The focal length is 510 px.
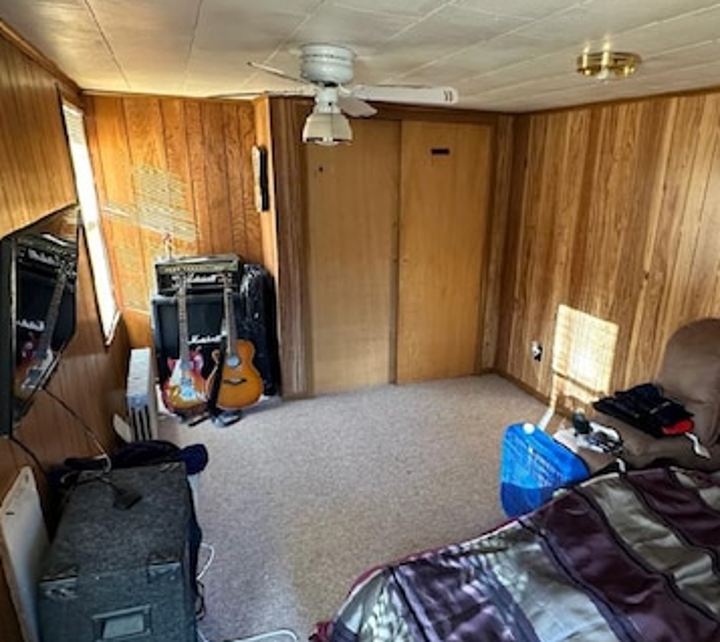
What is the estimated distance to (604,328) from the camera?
329 centimetres

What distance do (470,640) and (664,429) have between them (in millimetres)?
1545

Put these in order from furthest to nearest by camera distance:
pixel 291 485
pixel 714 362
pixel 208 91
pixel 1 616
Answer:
pixel 208 91 → pixel 291 485 → pixel 714 362 → pixel 1 616

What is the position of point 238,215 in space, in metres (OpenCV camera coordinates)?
(-0.93, -0.83, 4.28)

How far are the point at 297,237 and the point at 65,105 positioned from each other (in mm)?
1475

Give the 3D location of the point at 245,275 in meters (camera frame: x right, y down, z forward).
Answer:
(-0.81, -0.32, 3.94)

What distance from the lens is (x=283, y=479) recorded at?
3034 mm

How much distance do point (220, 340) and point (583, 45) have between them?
120 inches

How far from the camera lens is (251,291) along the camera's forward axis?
3850mm

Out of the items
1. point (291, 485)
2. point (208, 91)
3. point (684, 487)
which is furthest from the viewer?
point (208, 91)

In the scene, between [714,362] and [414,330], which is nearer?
[714,362]

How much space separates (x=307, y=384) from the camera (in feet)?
13.4

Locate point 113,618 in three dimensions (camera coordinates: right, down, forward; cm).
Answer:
(-64, 79, 143)

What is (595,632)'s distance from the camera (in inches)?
51.6

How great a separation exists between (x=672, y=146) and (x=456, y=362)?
2.33 meters

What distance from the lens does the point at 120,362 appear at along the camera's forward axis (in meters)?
3.80

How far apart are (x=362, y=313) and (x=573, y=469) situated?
218cm

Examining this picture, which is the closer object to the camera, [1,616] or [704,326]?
[1,616]

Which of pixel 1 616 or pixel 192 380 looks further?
pixel 192 380

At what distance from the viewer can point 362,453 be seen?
129 inches

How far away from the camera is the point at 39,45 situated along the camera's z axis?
2.29 m

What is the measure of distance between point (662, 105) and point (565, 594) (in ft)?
8.79

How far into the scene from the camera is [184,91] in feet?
11.9
